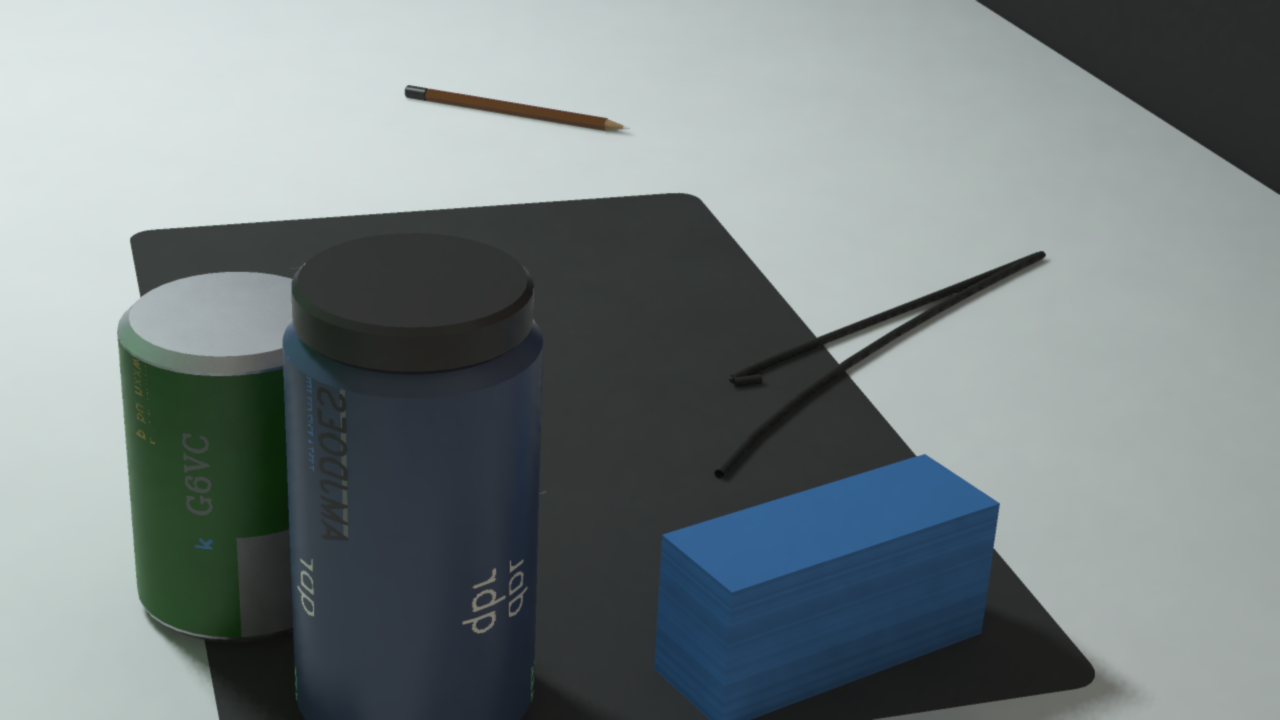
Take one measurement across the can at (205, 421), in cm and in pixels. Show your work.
Actual size ≈ 12.5 cm
Endpoints: (205, 274), (205, 639)
Apparent size = 639 − 274 = 365 px
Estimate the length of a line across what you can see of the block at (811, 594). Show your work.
Actual size ≈ 12.3 cm
Endpoints: (656, 642), (994, 538)
Apparent size = √((994 − 656)² + (642 − 538)²) = 354 px
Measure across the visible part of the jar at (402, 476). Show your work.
Actual size ≈ 7.6 cm
Endpoints: (288, 476), (539, 476)
Apparent size = 539 − 288 = 251 px
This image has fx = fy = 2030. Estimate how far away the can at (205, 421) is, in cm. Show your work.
Depth = focal length × actual size / apparent size = 2030 × 12.5 / 365 = 69.5 cm
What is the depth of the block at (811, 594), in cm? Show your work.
Depth = focal length × actual size / apparent size = 2030 × 12.3 / 354 = 70.5 cm
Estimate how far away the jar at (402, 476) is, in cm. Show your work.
Depth = focal length × actual size / apparent size = 2030 × 7.6 / 251 = 61.5 cm
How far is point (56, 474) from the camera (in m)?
0.79
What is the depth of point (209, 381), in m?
0.65
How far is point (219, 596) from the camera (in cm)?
68.3
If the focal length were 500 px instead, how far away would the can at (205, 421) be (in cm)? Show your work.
Depth = focal length × actual size / apparent size = 500 × 12.5 / 365 = 17.1 cm
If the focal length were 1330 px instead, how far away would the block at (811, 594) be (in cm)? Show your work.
Depth = focal length × actual size / apparent size = 1330 × 12.3 / 354 = 46.2 cm
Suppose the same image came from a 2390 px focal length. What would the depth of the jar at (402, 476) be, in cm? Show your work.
Depth = focal length × actual size / apparent size = 2390 × 7.6 / 251 = 72.4 cm
